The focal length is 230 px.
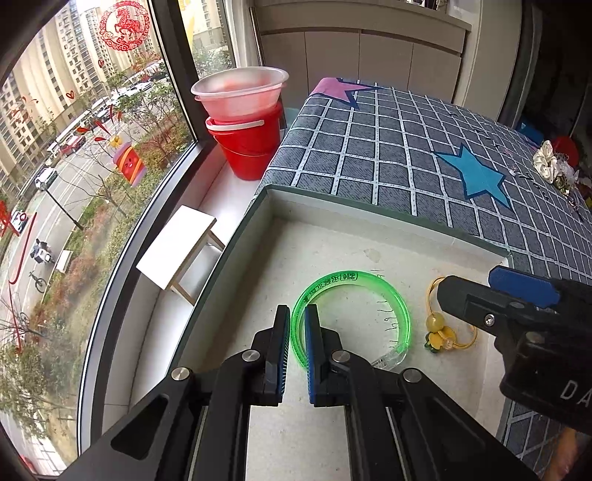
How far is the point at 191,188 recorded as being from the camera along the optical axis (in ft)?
2.995

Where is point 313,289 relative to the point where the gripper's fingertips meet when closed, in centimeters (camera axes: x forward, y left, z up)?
(1.2, -1.0, 1.2)

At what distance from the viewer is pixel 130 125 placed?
55.1cm

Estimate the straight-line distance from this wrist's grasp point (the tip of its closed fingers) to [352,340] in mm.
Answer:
41

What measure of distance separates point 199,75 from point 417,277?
1.178 meters

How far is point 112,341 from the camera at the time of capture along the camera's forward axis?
526 mm

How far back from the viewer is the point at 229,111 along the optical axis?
2.364ft

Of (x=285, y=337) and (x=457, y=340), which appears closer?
(x=285, y=337)

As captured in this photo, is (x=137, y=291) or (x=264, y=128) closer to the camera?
(x=137, y=291)

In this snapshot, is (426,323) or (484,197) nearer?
(426,323)

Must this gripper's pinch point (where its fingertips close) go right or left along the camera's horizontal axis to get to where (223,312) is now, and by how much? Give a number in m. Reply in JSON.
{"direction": "left", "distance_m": 0.050}

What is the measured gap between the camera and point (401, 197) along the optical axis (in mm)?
203

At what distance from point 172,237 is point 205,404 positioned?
2.365 feet

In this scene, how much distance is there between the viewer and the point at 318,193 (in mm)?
164

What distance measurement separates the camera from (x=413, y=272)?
0.516ft

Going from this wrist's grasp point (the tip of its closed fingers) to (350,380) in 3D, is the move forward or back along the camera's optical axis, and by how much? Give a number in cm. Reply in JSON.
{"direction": "back", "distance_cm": 6.5}

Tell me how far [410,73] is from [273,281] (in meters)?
1.375

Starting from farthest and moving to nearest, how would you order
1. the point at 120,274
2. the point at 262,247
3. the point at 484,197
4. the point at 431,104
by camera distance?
1. the point at 120,274
2. the point at 431,104
3. the point at 484,197
4. the point at 262,247

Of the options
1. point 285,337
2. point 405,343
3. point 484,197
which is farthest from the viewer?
point 484,197

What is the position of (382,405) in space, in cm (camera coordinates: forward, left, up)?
(5.3, -2.5, -4.5)

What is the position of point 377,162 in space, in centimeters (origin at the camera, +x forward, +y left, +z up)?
(23.2, -8.9, 10.2)

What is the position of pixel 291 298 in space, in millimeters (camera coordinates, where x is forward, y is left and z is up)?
(156, 5, -31)

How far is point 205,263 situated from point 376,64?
4.319 feet

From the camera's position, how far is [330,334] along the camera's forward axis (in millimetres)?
96

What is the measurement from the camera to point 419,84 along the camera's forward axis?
88.8 cm

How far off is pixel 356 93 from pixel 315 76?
967 millimetres

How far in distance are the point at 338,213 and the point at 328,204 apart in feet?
0.035
